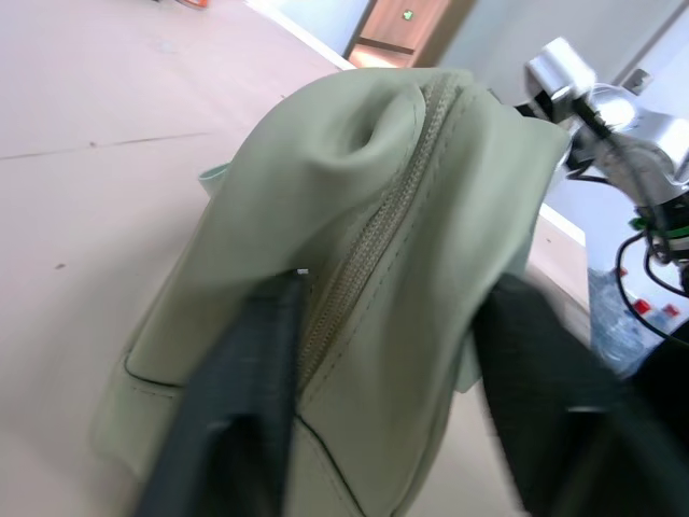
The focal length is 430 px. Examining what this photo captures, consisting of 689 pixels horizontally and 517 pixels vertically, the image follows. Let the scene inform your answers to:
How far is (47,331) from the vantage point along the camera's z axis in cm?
17.2

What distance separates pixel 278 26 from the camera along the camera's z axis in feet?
2.546

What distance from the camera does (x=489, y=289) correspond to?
0.085 meters

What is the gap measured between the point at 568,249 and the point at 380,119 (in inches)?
24.67

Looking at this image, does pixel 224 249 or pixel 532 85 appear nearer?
pixel 224 249

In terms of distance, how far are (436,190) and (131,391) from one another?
0.103 meters

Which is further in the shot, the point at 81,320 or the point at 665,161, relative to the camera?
the point at 665,161

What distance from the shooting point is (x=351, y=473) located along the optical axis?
10.4 centimetres

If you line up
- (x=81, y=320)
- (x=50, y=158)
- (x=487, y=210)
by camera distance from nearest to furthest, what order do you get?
(x=487, y=210), (x=81, y=320), (x=50, y=158)

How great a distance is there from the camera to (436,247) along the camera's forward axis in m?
0.091

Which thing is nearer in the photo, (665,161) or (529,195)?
(529,195)

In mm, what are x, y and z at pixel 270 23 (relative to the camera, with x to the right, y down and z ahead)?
(-137, -433, 771)

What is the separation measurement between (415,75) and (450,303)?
0.062 m

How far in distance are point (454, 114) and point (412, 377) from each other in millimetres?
62

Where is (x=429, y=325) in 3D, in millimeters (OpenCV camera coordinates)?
(18, 14, 90)

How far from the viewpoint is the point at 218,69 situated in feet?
1.597

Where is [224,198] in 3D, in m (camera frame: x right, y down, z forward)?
(-0.028, -0.014, 0.097)

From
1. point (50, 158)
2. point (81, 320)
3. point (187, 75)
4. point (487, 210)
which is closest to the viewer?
point (487, 210)

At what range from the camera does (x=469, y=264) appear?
0.289 ft

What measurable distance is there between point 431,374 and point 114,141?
0.972ft

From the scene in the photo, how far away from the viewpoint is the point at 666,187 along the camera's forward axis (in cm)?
33.4

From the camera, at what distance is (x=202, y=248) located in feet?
0.324

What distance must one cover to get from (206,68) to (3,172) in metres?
0.303
